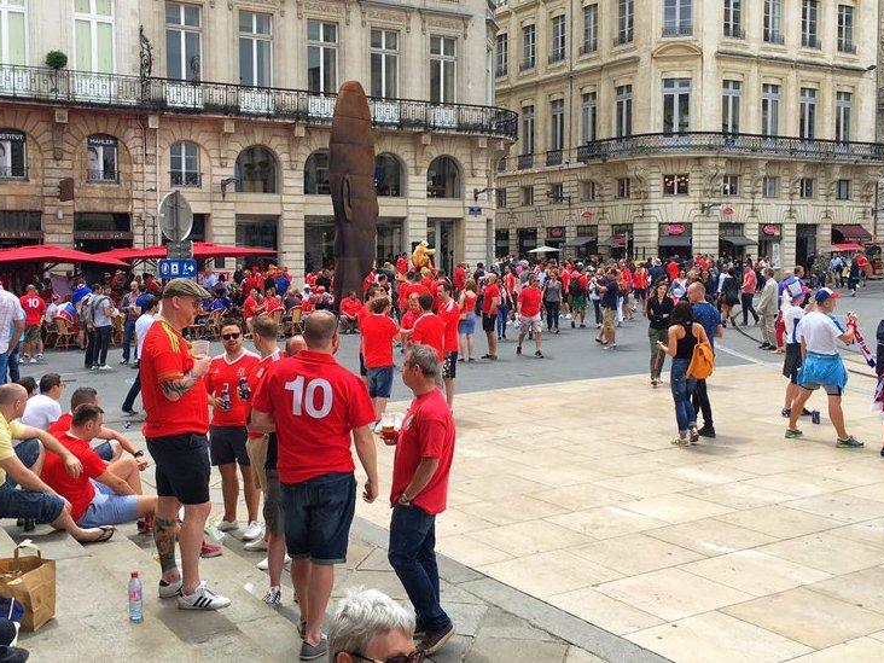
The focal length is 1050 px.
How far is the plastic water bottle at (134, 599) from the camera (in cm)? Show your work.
Edge pixels: (134, 570), (135, 623)
Actual size ≈ 32.4 cm
Apparent size = √((135 - 134)² + (623 - 570)²) = 53 px
Distance = focal length · actual size / apparent size = 1050 · 32.4 / 53 = 641.9 cm
